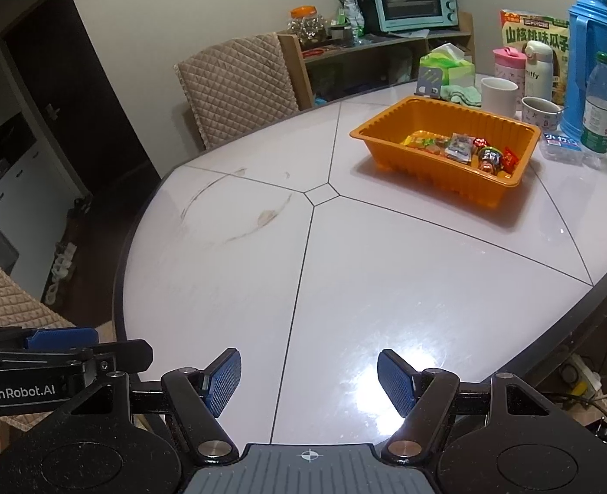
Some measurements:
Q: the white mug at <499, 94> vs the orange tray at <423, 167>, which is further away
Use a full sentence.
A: Of the white mug at <499, 94> and the orange tray at <423, 167>, the one sitting further away is the white mug.
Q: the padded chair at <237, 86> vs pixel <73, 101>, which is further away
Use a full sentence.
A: Of the padded chair at <237, 86> and pixel <73, 101>, the one sitting further away is pixel <73, 101>.
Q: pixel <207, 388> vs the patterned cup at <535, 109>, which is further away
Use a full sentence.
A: Of pixel <207, 388> and the patterned cup at <535, 109>, the one sitting further away is the patterned cup at <535, 109>.
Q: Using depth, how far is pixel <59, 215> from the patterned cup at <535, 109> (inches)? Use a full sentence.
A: The real-world distance between pixel <59, 215> and the patterned cup at <535, 109> is approximately 124.3 in.
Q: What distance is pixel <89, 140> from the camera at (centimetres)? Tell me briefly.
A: The distance between the lens and pixel <89, 140> is 244.6 cm.
